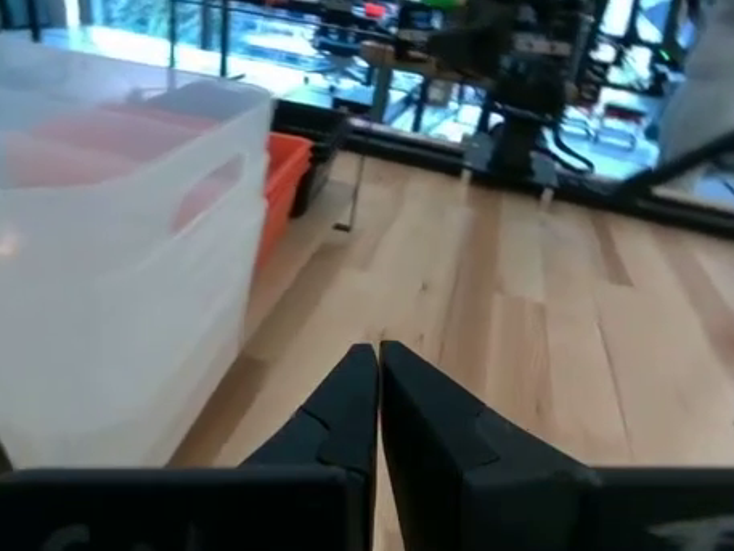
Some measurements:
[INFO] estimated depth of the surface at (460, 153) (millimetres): 762
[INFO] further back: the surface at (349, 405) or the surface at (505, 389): surface at (505, 389)
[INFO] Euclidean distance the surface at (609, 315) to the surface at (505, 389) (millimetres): 167
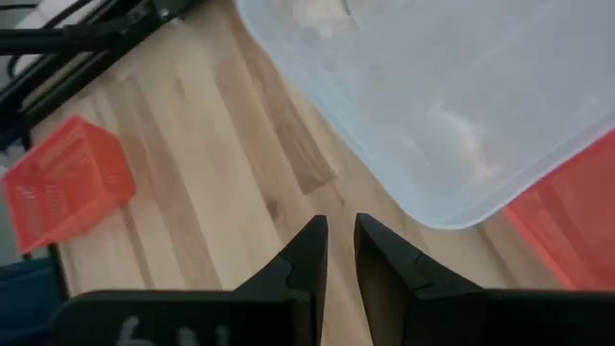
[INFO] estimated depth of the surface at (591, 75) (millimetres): 238
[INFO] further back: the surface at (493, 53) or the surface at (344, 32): surface at (344, 32)
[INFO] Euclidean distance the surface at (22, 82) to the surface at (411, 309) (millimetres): 621
